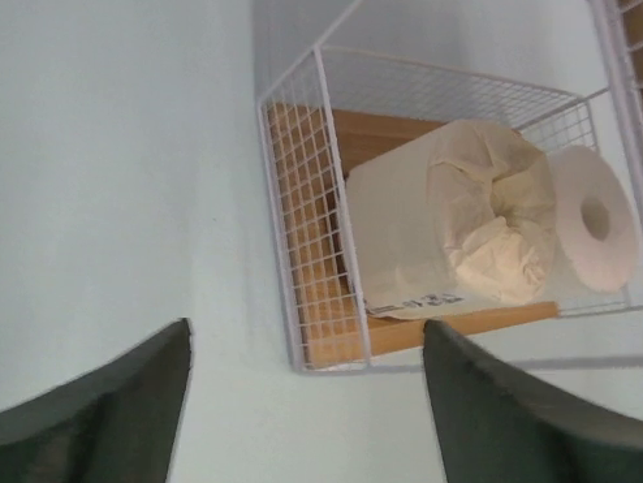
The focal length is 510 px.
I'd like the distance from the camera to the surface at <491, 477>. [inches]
Somewhere near 3.7 in.
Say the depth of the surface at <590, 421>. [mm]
It's about 76 mm away.
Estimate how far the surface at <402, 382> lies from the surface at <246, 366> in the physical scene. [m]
Best guess: 0.133 m.
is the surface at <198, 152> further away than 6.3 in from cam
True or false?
true
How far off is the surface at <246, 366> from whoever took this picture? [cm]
Somewhere near 32.5 cm.
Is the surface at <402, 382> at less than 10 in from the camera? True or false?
false
